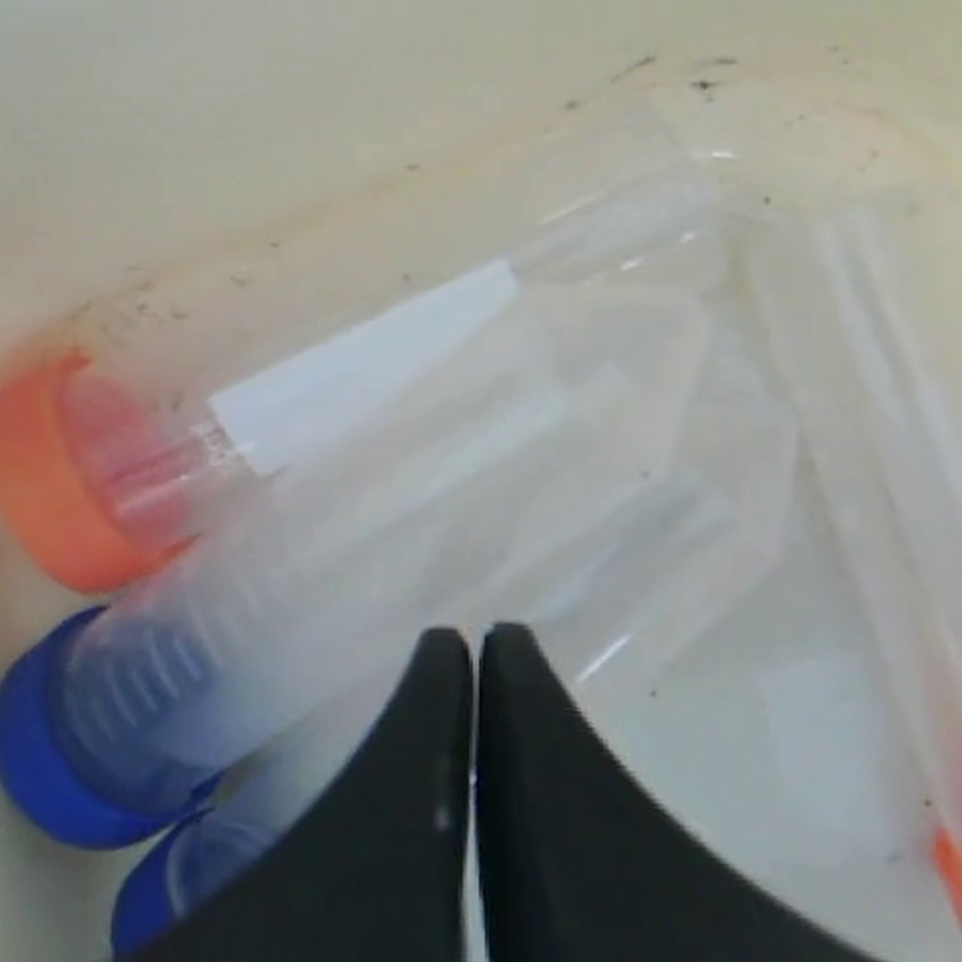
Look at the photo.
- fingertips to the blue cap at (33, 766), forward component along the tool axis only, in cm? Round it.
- Only counting the approach direction, the blue cap at (33, 766) is forward of the fingertip plane by 1 cm.
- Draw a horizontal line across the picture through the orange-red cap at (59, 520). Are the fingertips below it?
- Yes.
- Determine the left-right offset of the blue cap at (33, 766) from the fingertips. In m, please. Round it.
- With respect to the gripper tips, the lateral displacement of the blue cap at (33, 766) is 0.06 m left.
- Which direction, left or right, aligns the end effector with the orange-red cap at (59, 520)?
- The orange-red cap at (59, 520) lies to the gripper's left.
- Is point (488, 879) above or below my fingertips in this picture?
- In the picture, point (488, 879) is below the fingertips.
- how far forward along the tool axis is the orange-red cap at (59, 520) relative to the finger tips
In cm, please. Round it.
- The orange-red cap at (59, 520) lies ahead of the gripper tips, along the gripper axis, by 2 cm.
